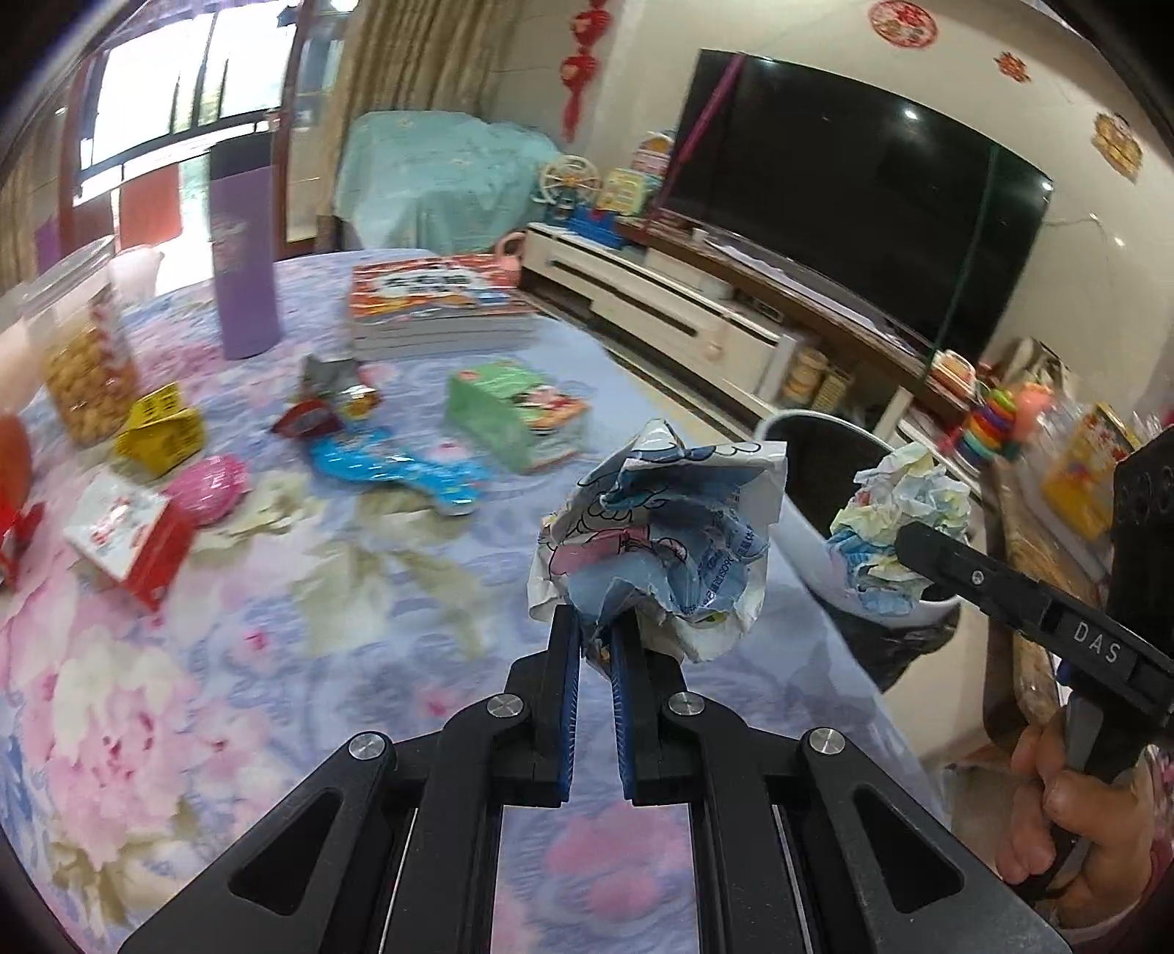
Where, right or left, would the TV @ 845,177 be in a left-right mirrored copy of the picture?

left

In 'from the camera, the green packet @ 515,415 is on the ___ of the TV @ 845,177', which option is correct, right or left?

left

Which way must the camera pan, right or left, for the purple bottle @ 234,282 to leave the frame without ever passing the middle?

right

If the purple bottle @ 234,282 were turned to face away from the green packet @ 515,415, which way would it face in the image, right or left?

left

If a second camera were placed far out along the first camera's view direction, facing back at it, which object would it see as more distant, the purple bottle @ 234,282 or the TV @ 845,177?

the purple bottle

